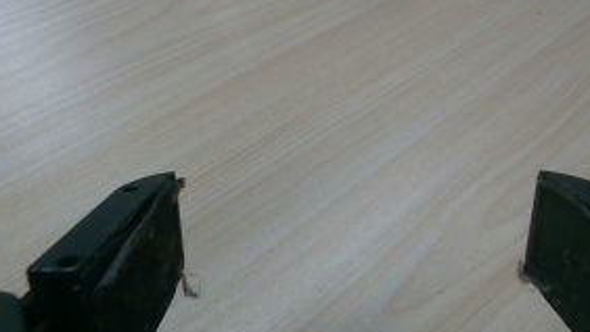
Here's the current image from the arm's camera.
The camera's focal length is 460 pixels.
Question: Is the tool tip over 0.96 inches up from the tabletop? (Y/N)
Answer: Y

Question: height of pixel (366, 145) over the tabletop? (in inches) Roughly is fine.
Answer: Pixel (366, 145) is 0 inches above the tabletop.

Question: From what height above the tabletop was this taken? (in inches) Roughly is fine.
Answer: The camera is 6 inches above the tabletop.

